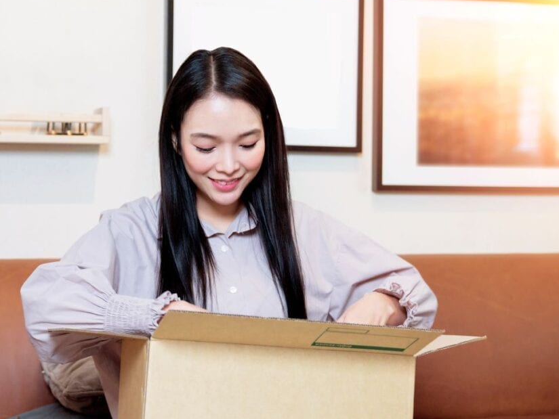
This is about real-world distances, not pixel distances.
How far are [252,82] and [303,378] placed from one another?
2.17 feet

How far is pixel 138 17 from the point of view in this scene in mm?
2229

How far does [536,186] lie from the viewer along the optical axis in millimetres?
2535

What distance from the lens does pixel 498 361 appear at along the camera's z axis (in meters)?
2.19

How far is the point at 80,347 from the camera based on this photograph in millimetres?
1379

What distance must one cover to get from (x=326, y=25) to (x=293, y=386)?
1.46 m

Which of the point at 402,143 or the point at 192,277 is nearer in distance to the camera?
the point at 192,277

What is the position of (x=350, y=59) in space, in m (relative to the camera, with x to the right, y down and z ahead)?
(0.20, -0.42, 2.38)

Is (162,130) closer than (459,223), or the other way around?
(162,130)

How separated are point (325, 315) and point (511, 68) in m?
1.17

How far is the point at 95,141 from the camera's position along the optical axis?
2.12m

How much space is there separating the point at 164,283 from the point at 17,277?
564 mm

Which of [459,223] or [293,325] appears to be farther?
[459,223]

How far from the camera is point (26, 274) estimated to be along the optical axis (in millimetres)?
1998

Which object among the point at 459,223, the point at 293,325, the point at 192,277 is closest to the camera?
the point at 293,325

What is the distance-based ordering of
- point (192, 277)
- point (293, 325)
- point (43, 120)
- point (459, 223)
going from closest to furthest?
point (293, 325) < point (192, 277) < point (43, 120) < point (459, 223)

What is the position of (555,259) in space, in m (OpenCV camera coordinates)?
(0.77, 0.14, 2.37)

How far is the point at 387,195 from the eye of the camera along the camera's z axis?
95.8 inches

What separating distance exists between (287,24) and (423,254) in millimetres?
754

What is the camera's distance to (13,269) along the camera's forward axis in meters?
2.00

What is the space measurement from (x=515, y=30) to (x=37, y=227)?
1.49m

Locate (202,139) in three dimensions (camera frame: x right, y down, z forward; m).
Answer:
(-0.14, -0.13, 1.53)

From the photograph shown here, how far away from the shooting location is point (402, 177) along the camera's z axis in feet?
7.93
